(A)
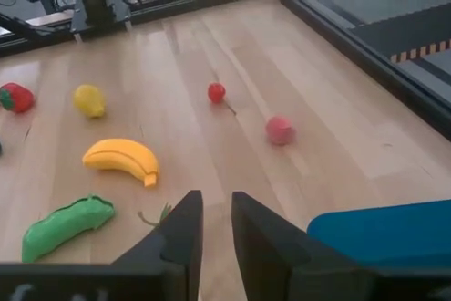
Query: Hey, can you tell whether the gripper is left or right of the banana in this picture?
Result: right
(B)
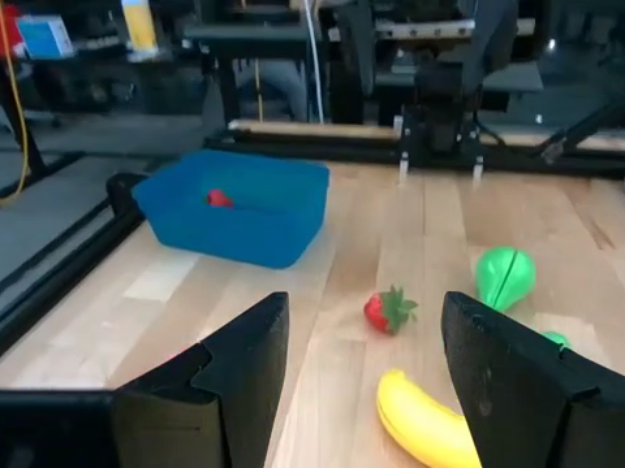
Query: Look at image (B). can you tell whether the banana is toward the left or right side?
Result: right
